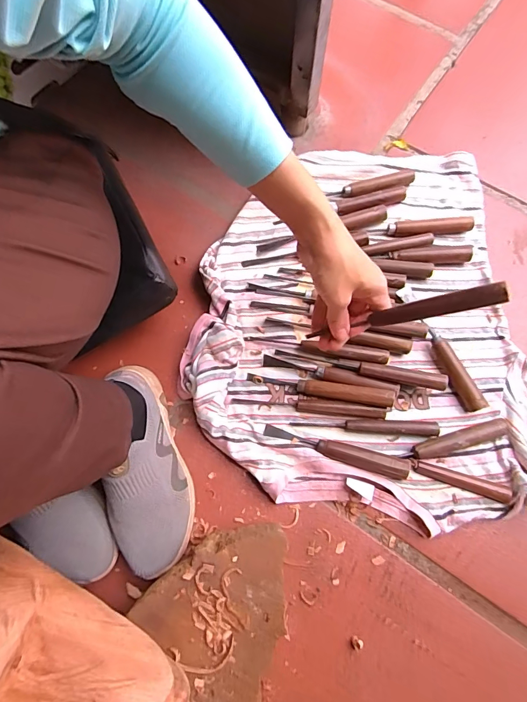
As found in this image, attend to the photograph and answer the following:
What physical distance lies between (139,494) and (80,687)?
0.577 ft

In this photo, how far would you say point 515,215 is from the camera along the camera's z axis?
23.74 inches

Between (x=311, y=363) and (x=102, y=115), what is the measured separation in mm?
583

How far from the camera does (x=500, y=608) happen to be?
43.8 cm

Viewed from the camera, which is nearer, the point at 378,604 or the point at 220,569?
the point at 220,569

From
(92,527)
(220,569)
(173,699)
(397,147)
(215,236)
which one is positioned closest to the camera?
(173,699)

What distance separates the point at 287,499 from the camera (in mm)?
457

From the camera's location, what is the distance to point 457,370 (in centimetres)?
49.2

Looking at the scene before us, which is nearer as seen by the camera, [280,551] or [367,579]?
[280,551]

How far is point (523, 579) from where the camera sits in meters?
0.447

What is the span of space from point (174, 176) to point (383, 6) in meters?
0.550

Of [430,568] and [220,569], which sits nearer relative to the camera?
[220,569]

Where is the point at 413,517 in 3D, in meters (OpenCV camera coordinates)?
(0.174, 0.193, 0.450)

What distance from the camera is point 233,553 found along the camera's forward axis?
1.244 feet

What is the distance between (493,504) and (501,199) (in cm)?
46.1

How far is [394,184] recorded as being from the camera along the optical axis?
585 mm

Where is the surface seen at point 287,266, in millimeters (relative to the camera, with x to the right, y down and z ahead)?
(34, -120, 552)

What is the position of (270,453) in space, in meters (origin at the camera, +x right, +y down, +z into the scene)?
(0.008, 0.124, 0.467)

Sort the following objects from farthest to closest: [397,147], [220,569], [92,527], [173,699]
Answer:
[397,147], [92,527], [220,569], [173,699]

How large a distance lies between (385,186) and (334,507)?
0.461 m

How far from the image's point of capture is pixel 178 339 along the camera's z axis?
0.521m

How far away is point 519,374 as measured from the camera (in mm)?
505
